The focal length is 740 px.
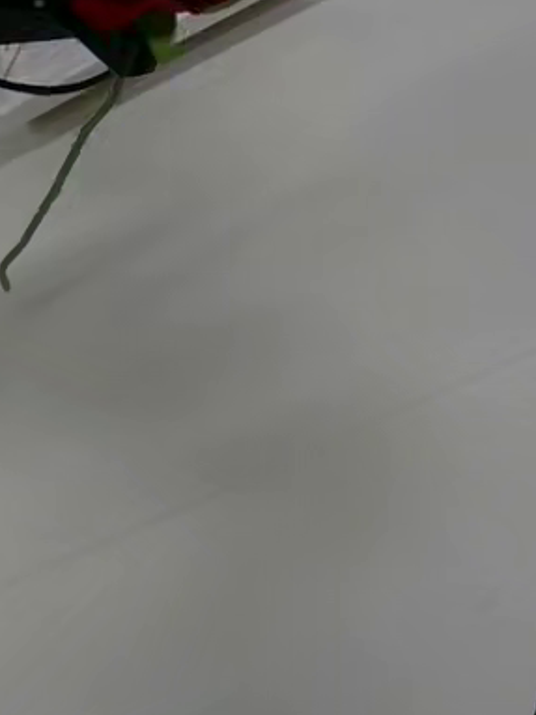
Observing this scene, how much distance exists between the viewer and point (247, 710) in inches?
13.75

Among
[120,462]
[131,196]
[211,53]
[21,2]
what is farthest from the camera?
[211,53]

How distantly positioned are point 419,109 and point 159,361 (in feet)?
0.877

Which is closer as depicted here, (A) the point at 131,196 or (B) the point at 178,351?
(B) the point at 178,351

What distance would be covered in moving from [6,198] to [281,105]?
0.261 metres

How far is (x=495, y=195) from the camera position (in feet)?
1.575

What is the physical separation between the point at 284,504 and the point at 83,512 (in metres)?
0.125

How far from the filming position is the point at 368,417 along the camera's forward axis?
1.369ft

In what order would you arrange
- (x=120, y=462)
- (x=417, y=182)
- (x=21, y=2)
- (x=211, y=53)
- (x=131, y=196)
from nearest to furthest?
(x=21, y=2)
(x=120, y=462)
(x=417, y=182)
(x=131, y=196)
(x=211, y=53)

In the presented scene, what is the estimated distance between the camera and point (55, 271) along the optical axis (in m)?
0.569

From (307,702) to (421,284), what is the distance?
0.244 m

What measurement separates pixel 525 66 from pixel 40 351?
407mm

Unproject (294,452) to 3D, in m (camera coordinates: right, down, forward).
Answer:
(0.014, 0.053, 0.418)

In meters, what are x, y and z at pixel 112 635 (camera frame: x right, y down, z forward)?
(-0.082, 0.148, 0.387)

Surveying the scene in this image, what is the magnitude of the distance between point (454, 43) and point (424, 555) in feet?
1.329

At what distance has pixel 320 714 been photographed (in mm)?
340

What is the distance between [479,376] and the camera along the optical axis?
1.353ft

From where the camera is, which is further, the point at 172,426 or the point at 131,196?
the point at 131,196

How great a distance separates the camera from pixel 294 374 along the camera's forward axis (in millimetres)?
448

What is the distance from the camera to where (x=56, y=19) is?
1.065ft

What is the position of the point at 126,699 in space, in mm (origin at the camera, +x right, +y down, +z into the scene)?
(-71, 171, 367)

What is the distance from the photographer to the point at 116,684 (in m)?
0.373

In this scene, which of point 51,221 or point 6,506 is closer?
point 6,506
